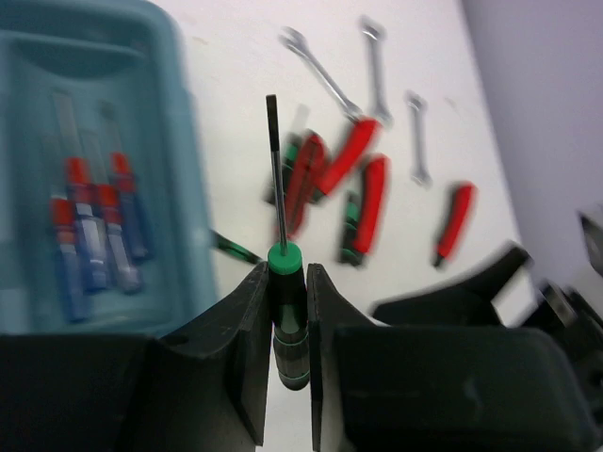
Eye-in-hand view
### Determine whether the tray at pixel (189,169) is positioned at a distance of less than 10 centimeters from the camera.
No.

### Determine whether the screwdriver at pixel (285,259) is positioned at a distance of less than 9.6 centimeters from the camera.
No.

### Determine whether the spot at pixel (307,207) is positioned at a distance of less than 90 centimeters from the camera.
Yes.

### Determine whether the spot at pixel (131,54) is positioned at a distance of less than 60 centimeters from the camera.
Yes.

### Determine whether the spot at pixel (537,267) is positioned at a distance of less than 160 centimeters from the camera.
Yes.

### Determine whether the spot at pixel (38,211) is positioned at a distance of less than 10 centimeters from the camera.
No.

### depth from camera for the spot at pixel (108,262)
32.5 centimeters.

